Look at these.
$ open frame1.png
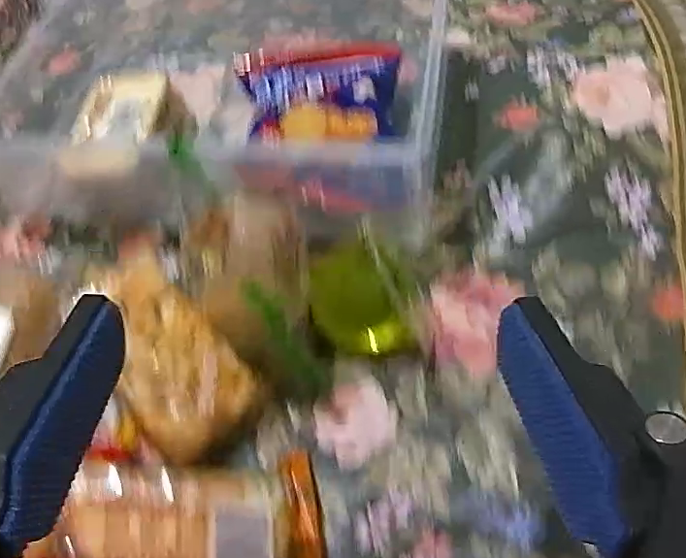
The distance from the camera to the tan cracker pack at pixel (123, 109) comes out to 31cm.
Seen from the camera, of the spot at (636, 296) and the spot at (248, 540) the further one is the spot at (636, 296).
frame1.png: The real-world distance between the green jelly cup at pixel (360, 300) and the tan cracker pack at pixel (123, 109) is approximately 18cm.
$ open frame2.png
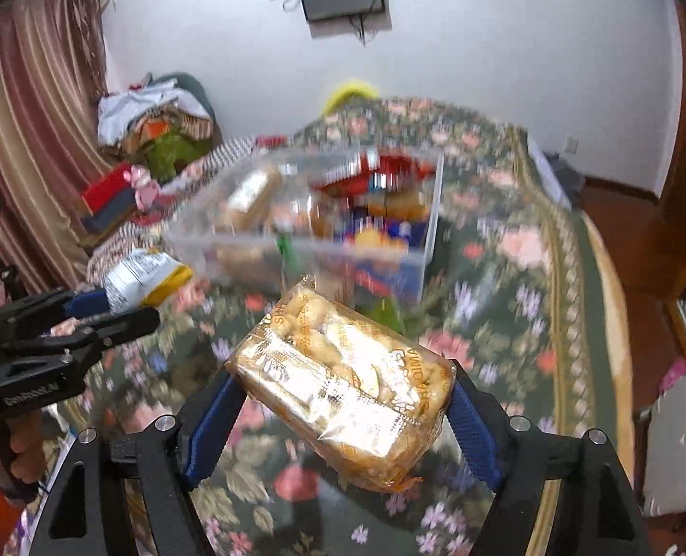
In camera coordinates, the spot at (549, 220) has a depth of 27cm.
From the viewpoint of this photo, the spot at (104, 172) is 128cm away.
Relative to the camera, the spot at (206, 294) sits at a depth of 30cm.
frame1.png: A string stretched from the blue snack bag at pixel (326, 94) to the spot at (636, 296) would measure 17cm.
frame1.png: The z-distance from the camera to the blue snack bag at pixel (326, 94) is 27cm.
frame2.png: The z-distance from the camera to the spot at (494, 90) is 118cm.
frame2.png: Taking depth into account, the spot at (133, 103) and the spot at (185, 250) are 177cm apart.
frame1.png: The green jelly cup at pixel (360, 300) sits 24cm from the camera.
